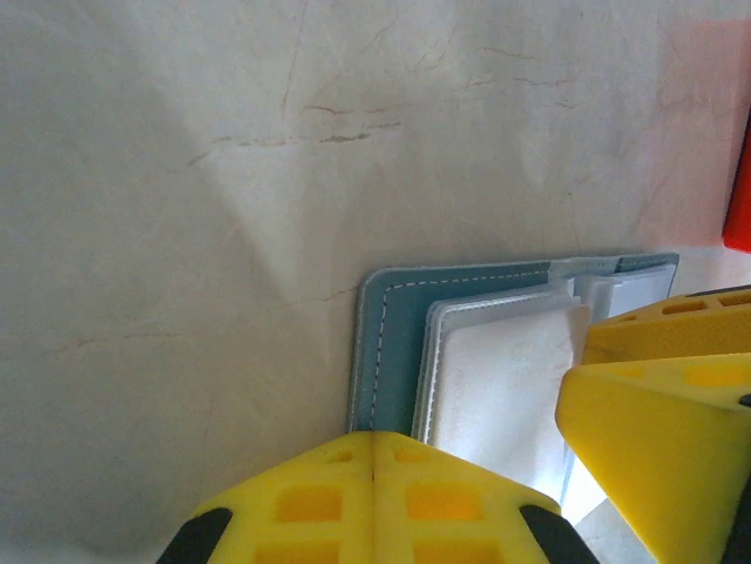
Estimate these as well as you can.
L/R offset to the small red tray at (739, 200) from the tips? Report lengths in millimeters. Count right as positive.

+192

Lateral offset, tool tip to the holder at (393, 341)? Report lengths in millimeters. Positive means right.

+4

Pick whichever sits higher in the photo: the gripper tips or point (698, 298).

point (698, 298)

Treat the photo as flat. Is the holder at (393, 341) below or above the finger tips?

above

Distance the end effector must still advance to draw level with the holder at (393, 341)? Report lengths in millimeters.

8

